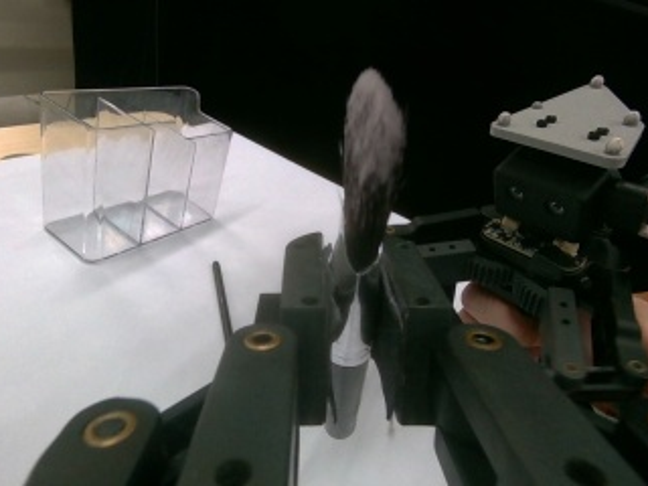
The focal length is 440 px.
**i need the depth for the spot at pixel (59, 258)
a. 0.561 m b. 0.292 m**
b

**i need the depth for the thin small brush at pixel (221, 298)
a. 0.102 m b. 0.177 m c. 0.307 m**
c

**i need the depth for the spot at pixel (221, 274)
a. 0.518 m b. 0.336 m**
b

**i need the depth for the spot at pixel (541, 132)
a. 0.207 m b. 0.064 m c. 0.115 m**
a

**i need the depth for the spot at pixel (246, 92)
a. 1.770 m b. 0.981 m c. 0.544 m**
b

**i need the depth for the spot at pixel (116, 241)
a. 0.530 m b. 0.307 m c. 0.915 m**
b

